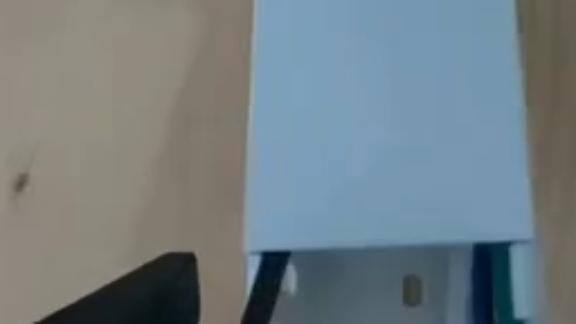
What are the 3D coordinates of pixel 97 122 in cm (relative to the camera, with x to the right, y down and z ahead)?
(-5.0, -1.1, 20.3)

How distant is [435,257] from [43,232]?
4.00 inches

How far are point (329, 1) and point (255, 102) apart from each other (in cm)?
2.4

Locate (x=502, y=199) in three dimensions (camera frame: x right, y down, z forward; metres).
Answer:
(0.035, 0.006, 0.116)

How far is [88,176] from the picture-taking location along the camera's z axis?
0.198 meters

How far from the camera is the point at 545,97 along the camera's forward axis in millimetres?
171

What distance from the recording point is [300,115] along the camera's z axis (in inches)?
5.11

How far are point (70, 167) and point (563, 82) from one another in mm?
129

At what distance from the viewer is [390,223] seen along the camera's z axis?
11.9cm

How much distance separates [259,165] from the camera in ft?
0.421

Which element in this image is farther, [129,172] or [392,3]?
[129,172]

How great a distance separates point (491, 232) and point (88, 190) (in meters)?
0.118

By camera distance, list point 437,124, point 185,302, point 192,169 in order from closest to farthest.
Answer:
point 185,302
point 437,124
point 192,169

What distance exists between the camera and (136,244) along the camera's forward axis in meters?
0.188

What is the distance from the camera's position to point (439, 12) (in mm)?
130

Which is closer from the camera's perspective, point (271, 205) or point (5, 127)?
point (271, 205)

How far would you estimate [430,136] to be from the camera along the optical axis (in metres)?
0.123

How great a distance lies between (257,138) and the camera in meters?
0.130

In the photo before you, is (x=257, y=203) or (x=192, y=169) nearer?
(x=257, y=203)

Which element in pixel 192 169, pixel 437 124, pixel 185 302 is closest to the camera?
pixel 185 302

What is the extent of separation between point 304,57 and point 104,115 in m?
0.087

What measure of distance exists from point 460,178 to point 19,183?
0.131 meters

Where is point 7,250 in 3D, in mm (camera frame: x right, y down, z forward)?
(-72, 23, 198)
